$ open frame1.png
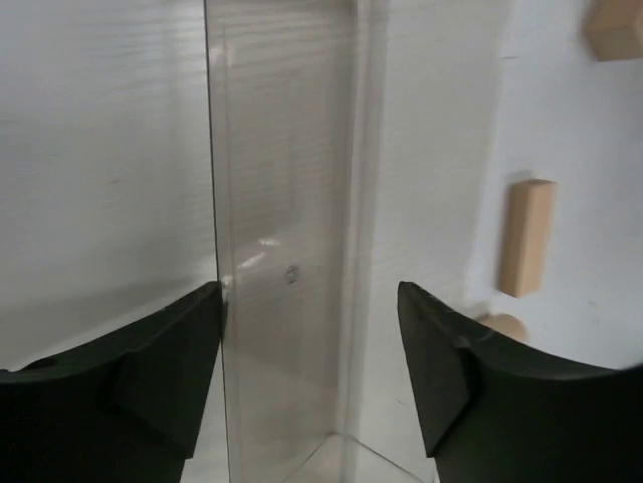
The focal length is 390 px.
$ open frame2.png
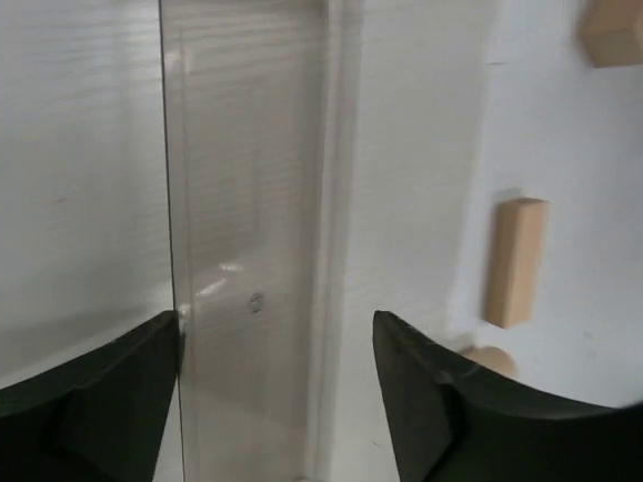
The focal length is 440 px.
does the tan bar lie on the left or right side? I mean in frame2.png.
right
